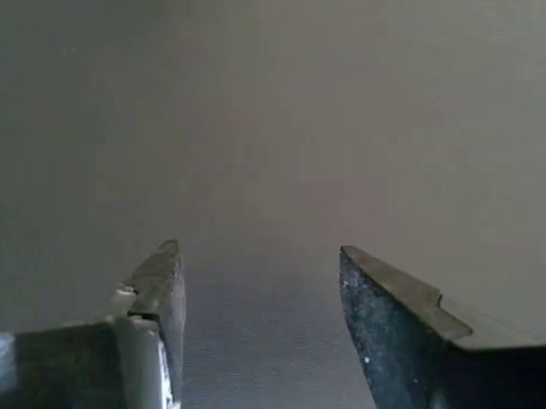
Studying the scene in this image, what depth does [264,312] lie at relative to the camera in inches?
6.07

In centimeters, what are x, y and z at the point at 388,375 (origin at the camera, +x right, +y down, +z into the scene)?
(2.4, 3.5, 7.8)

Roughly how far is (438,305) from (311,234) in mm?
94

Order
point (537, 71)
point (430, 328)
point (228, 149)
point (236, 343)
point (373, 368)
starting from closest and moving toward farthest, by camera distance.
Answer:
point (430, 328), point (373, 368), point (236, 343), point (228, 149), point (537, 71)

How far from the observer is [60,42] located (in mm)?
180

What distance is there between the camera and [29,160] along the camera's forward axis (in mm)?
163

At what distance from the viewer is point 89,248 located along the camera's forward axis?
155 millimetres

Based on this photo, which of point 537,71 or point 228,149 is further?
point 537,71

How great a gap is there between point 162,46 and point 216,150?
64mm

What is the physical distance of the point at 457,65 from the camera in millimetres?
190

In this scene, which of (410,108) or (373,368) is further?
(410,108)

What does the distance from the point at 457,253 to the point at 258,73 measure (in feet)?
0.40

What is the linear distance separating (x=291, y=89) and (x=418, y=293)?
0.13m

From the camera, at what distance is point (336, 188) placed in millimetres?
170

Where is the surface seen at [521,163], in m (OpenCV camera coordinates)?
(0.114, -0.019, 0.179)

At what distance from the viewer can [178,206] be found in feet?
0.53

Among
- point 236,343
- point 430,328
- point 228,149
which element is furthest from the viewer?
point 228,149

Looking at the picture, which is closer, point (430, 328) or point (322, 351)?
point (430, 328)

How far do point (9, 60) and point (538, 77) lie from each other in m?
0.26

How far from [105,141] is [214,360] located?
11.0 centimetres

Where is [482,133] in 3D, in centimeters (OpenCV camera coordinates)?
(9.8, -3.3, 18.2)

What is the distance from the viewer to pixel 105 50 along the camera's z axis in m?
0.18

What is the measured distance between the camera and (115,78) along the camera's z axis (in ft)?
0.58
